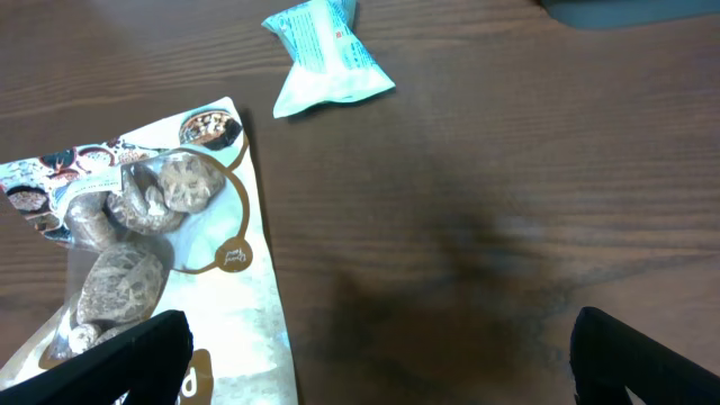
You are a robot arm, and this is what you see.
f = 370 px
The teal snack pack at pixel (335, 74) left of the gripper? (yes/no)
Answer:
Yes.
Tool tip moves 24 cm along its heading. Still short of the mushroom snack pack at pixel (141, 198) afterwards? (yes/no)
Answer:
No.
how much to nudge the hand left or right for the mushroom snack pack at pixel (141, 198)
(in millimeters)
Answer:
Around 137 mm left.
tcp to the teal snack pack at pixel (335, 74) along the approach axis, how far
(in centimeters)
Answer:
Approximately 19.9 cm.
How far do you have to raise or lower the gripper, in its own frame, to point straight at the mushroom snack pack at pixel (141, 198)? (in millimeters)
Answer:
Shift 25 mm down.
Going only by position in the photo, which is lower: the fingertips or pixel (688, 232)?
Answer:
The fingertips are lower in the photo.
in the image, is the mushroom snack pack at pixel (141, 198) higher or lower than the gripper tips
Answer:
The mushroom snack pack at pixel (141, 198) is higher in the image.
